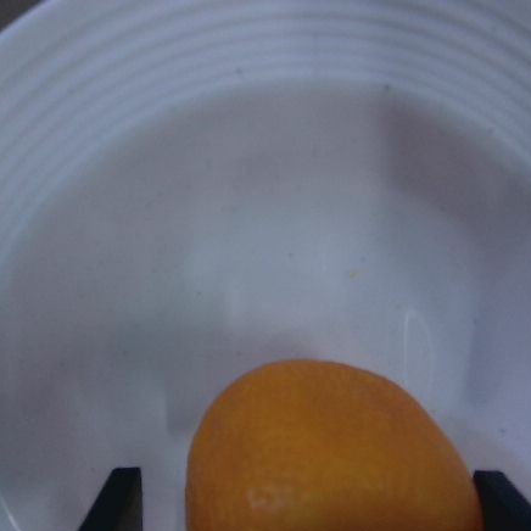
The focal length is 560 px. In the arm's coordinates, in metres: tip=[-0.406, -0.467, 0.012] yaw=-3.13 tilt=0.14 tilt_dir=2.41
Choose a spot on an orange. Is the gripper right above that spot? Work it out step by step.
Orange: at (327, 480)
Going straight down, the gripper lands at: (299, 497)
Offset right in the picture ≈ -0.004 m
Offset up in the picture ≈ 0.034 m
Picture right, in the arm's axes = (cos(yaw), sin(yaw)) = (cos(-3.13), sin(-3.13)) = (-1.000, -0.012)
Picture up, in the arm's axes = (-sin(yaw), cos(yaw)) = (0.012, -1.000)
Move = offset right × picture right + offset up × picture up = -0.004 × (-1.000, -0.012) + 0.034 × (0.012, -1.000) = (0.004, -0.034) m
Target = tip + move = (-0.406, -0.467) + (0.004, -0.034) = (-0.402, -0.501) m
Distance to move = √(0.004² + (-0.034)²) = 0.034 m
Lined up (within 0.02 m)? 0.034 ≥ 0.02, so no
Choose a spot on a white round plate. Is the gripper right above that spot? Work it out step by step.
White round plate: at (152, 200)
Going straight down, the gripper lands at: (299, 497)
Offset right in the picture ≈ -0.036 m
Offset up in the picture ≈ 0.083 m
Picture right, in the arm's axes = (cos(yaw), sin(yaw)) = (cos(-3.13), sin(-3.13)) = (-1.000, -0.012)
Picture up, in the arm's axes = (-sin(yaw), cos(yaw)) = (0.012, -1.000)
Move = offset right × picture right + offset up × picture up = -0.036 × (-1.000, -0.012) + 0.083 × (0.012, -1.000) = (0.037, -0.083) m
Target = tip + move = (-0.406, -0.467) + (0.037, -0.083) = (-0.369, -0.550) m
Distance to move = √(0.037² + (-0.083)²) = 0.091 m
Lined up (within 0.02 m)? 0.091 ≥ 0.02, so no
